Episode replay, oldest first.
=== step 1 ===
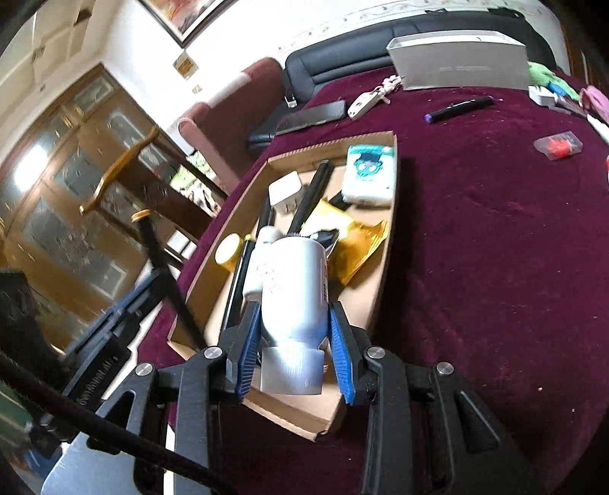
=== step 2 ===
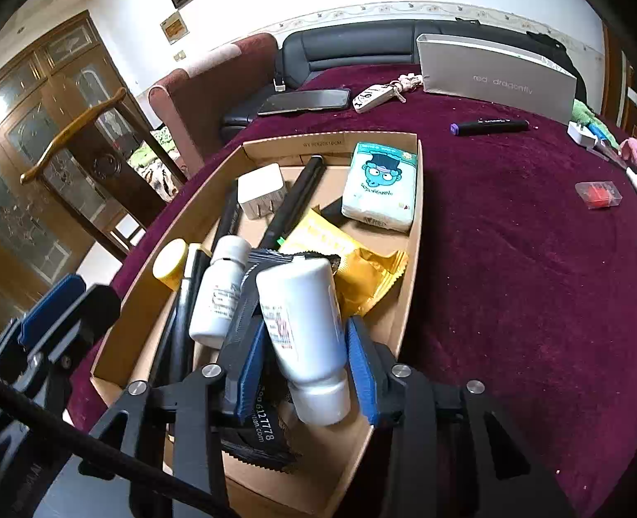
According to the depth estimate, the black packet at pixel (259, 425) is 93 mm from the camera.
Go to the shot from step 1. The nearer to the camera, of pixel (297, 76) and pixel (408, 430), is pixel (408, 430).
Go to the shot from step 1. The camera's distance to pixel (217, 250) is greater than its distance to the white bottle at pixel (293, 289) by 164 mm.
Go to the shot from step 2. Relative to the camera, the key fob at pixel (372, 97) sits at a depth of 315 mm.
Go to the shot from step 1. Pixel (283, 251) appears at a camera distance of 117 mm.
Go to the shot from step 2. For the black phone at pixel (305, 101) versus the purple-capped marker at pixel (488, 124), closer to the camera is the purple-capped marker.
